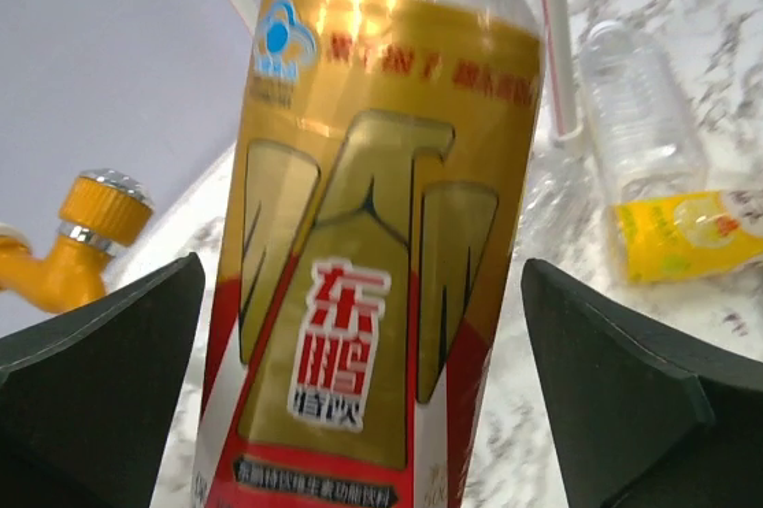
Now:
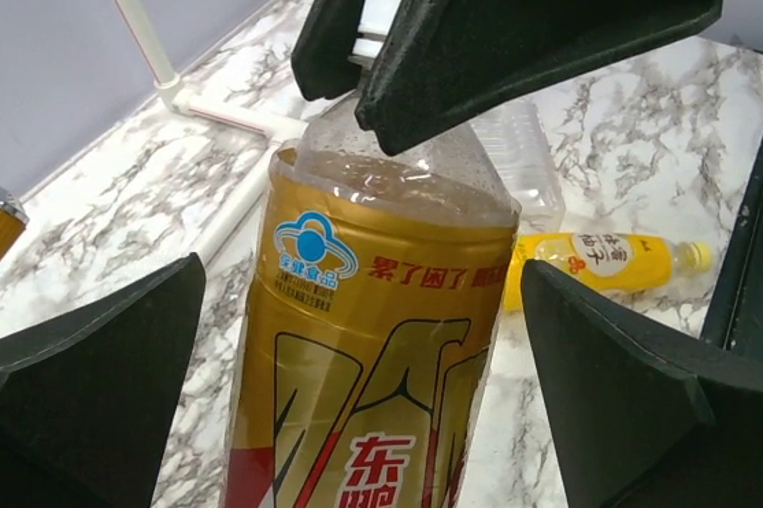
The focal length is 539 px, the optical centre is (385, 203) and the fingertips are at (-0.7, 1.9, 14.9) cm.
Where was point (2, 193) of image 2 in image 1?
[131, 183]
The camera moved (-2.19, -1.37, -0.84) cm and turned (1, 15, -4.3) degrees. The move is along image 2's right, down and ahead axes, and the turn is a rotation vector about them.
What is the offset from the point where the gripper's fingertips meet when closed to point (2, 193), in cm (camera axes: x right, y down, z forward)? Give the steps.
Match in image 1: (131, 183)
Lens distortion: small
With the camera's turn undone = (131, 183) rotated by (-1, -15, 4.3) degrees = (-68, 161)
Parallax in x = -68 - 2 = -70 px
Pixels from centre = -68 - 385 = -453 px
Depth = (focal length * move right - pixels from centre * move ahead) / parallax = (539 * (-2.19) - (-453) * (-0.84)) / (-70) = (-1180.41 - 380.52) / (-70) = -1560.93 / (-70) = 22.3 cm
Right of the camera: about -16.1 cm
Down from the camera: about -0.4 cm
Offset = (right, down, depth) - fingertips = (-16.1, -0.4, 22.3) - (-0.7, 1.9, 14.9) = (-15.4, -2.3, 7.4) cm
Between the fingers? no
